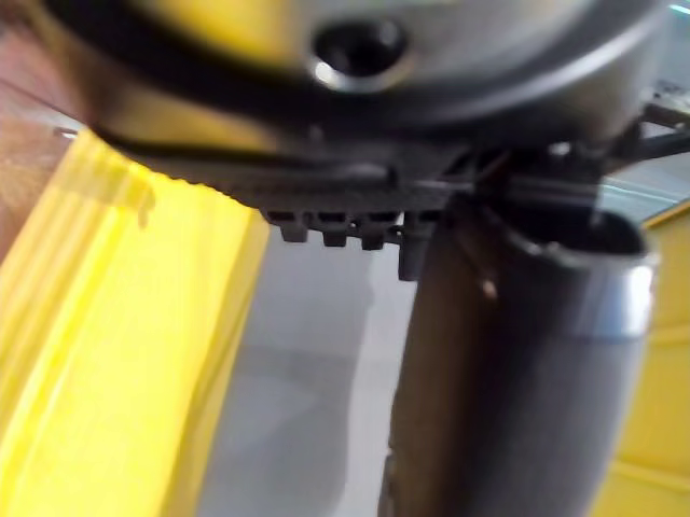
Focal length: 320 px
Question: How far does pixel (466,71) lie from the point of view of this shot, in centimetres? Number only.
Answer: 4.4

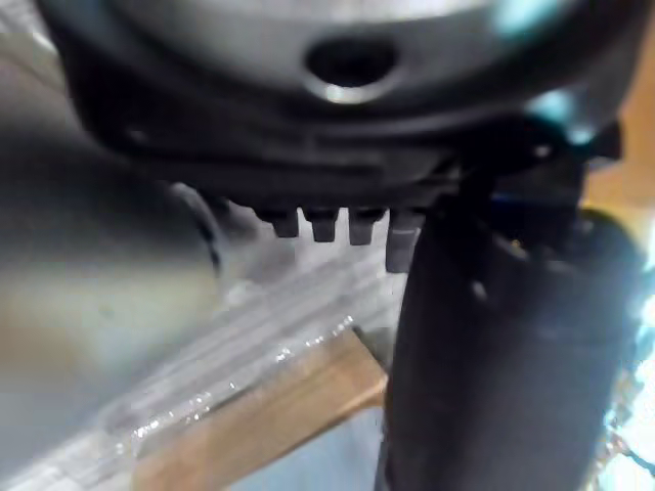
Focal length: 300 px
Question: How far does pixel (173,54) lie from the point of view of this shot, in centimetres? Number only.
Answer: 3.8

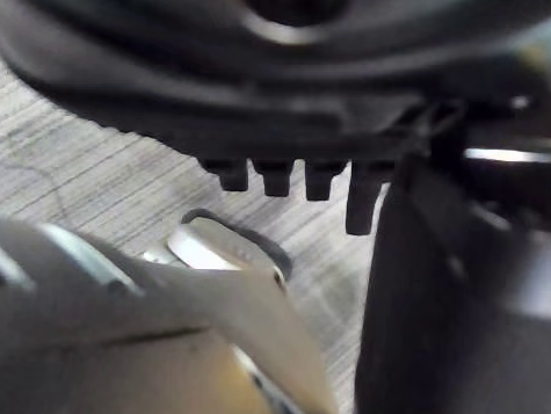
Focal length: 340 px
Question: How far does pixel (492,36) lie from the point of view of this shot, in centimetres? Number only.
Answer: 4.1

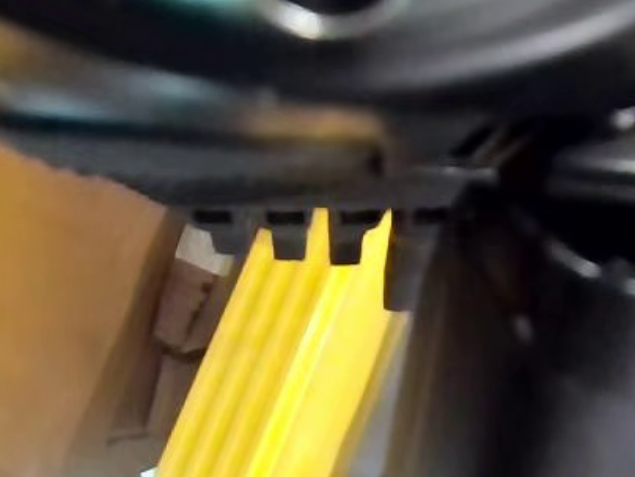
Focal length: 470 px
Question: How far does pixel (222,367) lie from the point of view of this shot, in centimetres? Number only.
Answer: 22.8

